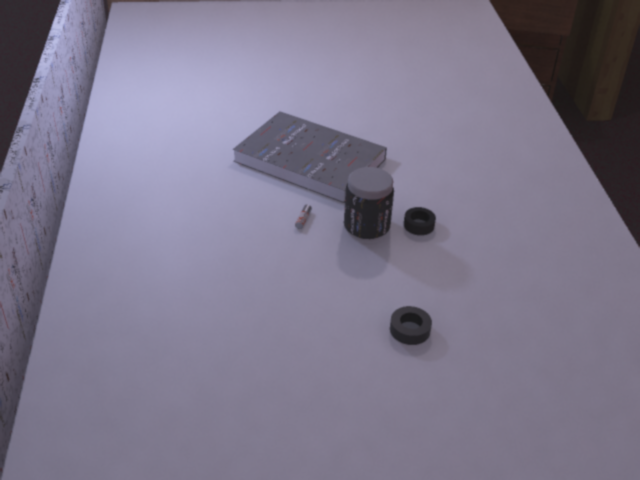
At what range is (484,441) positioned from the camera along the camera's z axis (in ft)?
3.346

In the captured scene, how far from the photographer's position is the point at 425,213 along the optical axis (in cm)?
134.6

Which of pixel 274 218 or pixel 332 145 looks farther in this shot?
pixel 332 145

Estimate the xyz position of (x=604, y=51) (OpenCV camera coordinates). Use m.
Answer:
(0.913, -0.605, 2.634)

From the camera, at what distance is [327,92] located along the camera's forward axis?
167.3 cm

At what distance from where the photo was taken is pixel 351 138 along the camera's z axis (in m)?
1.494

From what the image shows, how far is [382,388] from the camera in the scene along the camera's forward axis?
3.544 feet

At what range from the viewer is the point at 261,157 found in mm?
1439

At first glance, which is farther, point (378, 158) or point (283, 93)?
point (283, 93)

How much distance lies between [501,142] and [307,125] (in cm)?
36.7

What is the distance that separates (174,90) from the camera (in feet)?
5.451

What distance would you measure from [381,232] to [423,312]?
7.47 inches

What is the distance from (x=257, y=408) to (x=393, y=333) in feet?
0.735

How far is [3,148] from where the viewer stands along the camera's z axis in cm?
256.7

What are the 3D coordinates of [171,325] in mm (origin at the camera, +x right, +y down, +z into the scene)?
(-209, 121, 1157)

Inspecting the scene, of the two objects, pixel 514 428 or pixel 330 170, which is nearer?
pixel 514 428

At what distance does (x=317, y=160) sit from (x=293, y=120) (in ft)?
0.453

